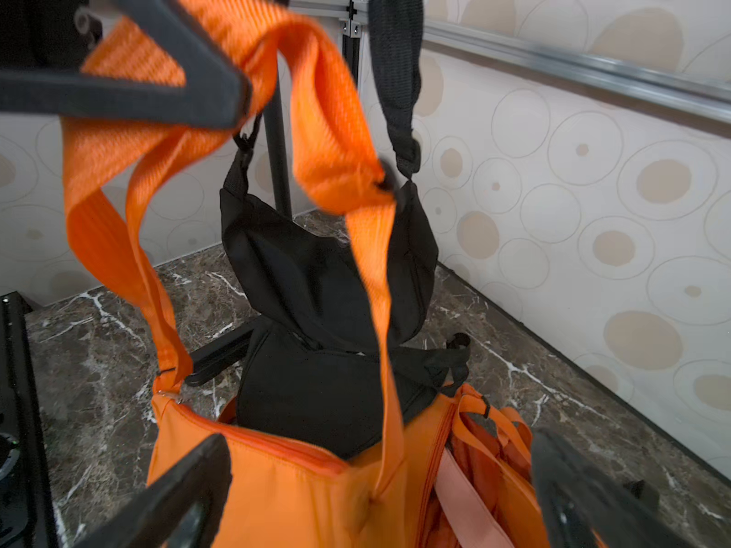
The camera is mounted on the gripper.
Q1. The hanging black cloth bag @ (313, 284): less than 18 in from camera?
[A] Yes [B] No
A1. [A] Yes

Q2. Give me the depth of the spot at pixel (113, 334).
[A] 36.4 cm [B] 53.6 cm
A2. [B] 53.6 cm

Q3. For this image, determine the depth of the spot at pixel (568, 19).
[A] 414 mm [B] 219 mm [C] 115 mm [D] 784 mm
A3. [A] 414 mm

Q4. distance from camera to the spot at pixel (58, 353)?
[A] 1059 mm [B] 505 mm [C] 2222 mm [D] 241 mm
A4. [B] 505 mm

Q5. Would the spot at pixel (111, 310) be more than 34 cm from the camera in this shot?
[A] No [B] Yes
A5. [B] Yes

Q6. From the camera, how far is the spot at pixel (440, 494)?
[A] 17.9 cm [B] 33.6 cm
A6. [B] 33.6 cm

